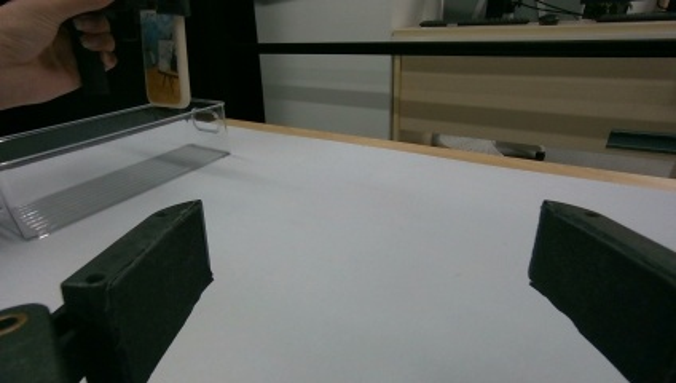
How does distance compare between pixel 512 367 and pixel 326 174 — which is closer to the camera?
pixel 512 367

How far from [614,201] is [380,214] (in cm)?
22.3

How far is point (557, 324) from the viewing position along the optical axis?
204 millimetres

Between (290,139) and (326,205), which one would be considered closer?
(326,205)

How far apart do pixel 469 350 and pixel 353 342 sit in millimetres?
65

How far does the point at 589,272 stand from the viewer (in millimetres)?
77

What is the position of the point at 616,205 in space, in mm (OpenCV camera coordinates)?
(262, 13, 323)

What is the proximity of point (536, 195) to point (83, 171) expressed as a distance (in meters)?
0.457

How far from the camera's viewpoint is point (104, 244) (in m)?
0.303

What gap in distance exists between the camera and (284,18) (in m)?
1.625

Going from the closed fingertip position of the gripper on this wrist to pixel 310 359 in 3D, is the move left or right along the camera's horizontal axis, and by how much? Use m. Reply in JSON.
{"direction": "left", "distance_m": 0.024}

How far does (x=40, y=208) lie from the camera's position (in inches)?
12.65

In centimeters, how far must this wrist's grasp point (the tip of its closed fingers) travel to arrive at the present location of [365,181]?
28.8

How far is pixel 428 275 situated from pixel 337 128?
152.8 cm

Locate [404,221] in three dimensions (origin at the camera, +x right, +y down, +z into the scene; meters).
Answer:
(0.061, 0.027, 0.317)

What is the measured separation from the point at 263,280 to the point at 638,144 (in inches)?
57.22

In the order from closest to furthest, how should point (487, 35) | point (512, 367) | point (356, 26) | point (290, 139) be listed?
point (512, 367), point (290, 139), point (487, 35), point (356, 26)

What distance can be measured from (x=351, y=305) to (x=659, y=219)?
0.280 metres

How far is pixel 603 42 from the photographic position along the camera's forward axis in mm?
859

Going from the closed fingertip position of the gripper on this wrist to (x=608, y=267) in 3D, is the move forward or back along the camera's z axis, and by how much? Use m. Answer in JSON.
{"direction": "back", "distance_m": 0.040}

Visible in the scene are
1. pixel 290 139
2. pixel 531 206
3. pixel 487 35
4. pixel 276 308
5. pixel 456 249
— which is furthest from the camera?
pixel 487 35

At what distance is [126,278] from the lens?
0.203 ft

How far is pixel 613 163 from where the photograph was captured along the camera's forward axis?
4.096ft

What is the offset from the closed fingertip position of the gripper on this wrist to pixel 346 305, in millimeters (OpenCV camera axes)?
(-3, 69, 115)

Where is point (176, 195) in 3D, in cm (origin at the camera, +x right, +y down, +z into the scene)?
(-18.1, 0.5, 38.9)

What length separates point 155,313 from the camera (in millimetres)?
70

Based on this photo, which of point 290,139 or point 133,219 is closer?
point 133,219
